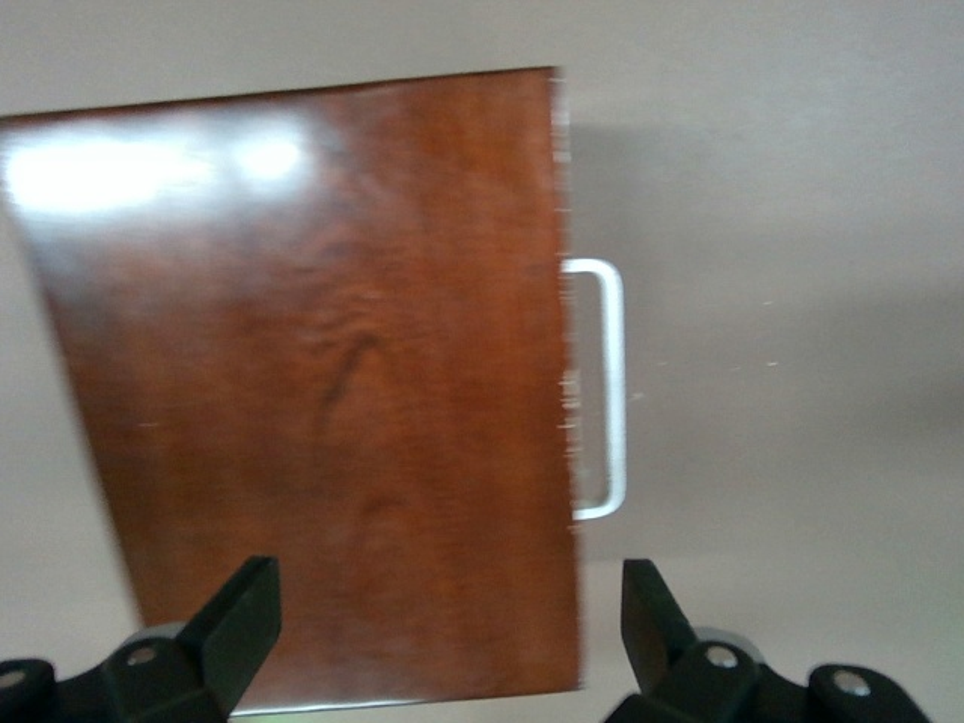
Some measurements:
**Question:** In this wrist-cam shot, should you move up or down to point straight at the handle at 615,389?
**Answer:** For the fingers to point right at the handle at 615,389, the wrist-cam view says move up.

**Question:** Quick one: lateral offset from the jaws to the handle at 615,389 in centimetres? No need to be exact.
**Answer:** The left/right displacement of the handle at 615,389 relative to the tool tip is 12 centimeters right.

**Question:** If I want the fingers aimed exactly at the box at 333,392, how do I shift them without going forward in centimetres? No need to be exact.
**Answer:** For the TCP to aim directly at the box at 333,392, the required in-plane correction is 7 centimeters left and 4 centimeters up.

